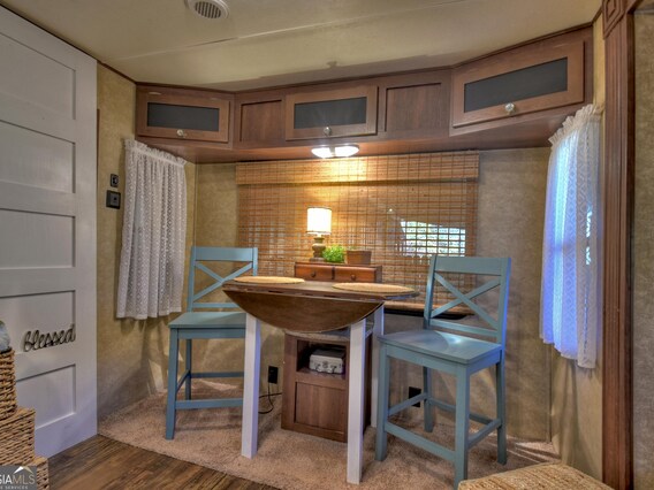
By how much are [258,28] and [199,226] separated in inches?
63.2

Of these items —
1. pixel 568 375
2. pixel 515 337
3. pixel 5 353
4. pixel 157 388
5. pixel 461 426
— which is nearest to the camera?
pixel 5 353

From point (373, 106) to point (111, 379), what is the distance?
227cm

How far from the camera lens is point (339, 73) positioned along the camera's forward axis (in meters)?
2.08

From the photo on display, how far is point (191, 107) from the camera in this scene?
7.69ft

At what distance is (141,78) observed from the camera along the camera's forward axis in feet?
7.39

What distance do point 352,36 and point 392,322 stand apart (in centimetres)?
165

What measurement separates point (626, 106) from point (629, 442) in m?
1.11

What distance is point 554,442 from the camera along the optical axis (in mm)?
1996

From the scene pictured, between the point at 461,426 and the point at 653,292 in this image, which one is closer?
the point at 653,292

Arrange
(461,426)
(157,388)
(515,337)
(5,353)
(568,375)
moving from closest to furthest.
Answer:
(5,353), (461,426), (568,375), (515,337), (157,388)

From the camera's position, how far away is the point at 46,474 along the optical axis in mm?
1195

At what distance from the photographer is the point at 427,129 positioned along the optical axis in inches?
78.6

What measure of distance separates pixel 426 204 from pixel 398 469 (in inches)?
59.3

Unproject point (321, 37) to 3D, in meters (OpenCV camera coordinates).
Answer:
(-0.02, -1.00, 1.74)

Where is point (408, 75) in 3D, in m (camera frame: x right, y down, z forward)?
(0.45, -0.95, 2.02)

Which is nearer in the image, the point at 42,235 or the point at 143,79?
the point at 42,235

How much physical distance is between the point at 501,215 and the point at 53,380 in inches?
103

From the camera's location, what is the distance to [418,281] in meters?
2.34

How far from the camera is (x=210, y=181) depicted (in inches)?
112

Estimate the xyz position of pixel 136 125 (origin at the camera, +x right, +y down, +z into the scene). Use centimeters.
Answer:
(-122, -76, 233)

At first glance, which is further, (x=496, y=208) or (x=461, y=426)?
(x=496, y=208)

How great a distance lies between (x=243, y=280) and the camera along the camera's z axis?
1936mm
